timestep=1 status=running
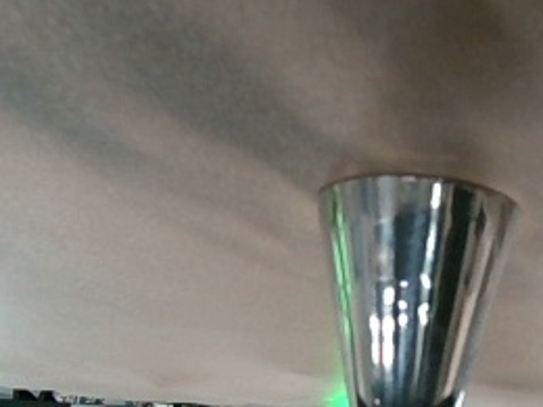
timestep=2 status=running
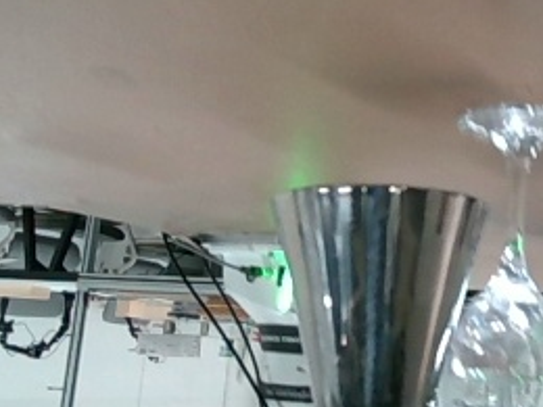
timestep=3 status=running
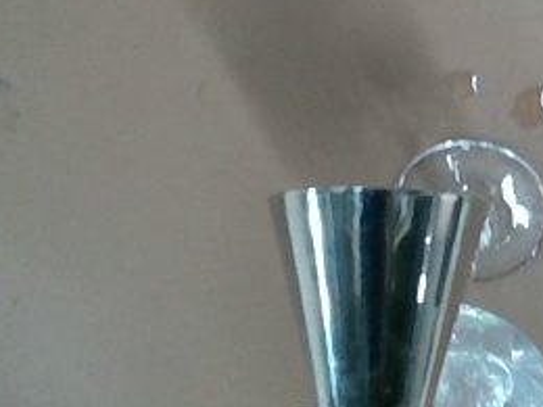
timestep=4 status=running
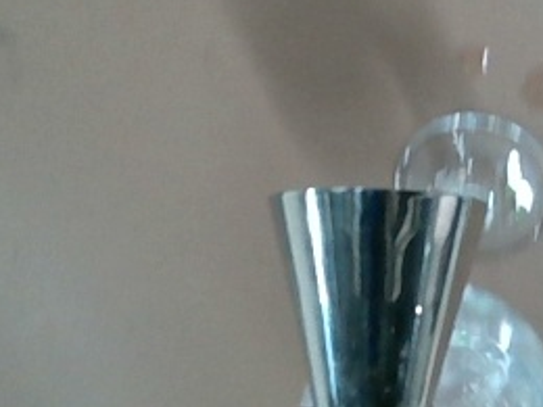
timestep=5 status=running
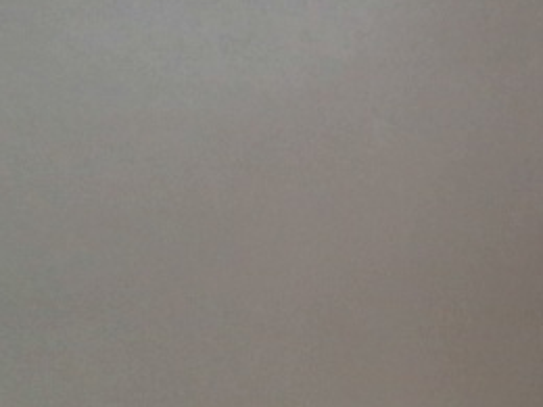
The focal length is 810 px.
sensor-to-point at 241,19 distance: 627 millimetres
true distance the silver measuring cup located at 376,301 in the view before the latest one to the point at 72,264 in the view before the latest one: 328 millimetres
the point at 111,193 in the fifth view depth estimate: 682 millimetres
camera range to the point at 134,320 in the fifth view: 698 millimetres
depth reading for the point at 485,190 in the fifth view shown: 602 millimetres
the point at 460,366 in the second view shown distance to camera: 434 millimetres
